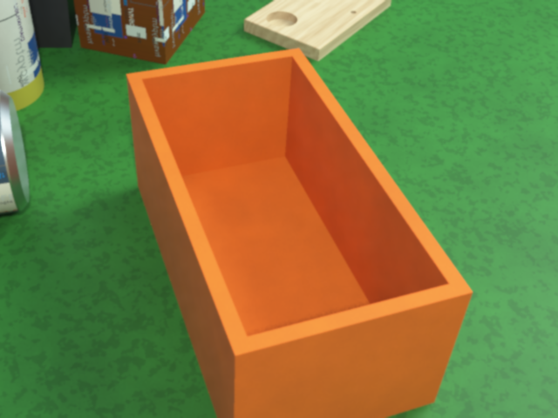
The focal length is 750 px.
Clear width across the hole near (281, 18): 24 mm
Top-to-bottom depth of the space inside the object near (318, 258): 70 mm
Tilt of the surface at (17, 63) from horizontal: 90°
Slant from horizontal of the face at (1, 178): 77°
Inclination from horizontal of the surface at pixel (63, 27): 74°
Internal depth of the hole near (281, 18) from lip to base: 7 mm
